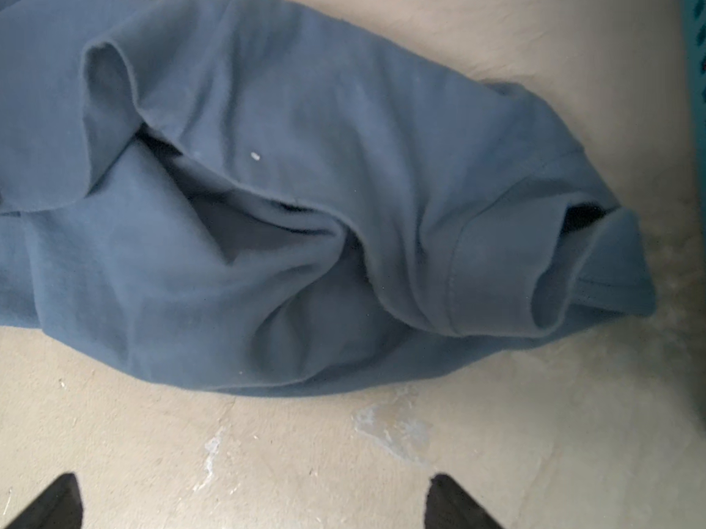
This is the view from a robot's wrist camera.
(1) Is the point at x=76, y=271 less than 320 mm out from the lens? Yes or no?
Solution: yes
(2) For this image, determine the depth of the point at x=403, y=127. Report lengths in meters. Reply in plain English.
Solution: Measured from the camera, the point at x=403, y=127 is 0.167 m away.
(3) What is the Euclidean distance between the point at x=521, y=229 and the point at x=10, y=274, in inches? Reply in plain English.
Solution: Going straight from the point at x=521, y=229 to the point at x=10, y=274 covers 9.6 in.
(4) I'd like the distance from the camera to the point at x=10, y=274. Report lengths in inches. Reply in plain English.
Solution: Seen from the camera, the point at x=10, y=274 lies at a depth of 7.6 in.
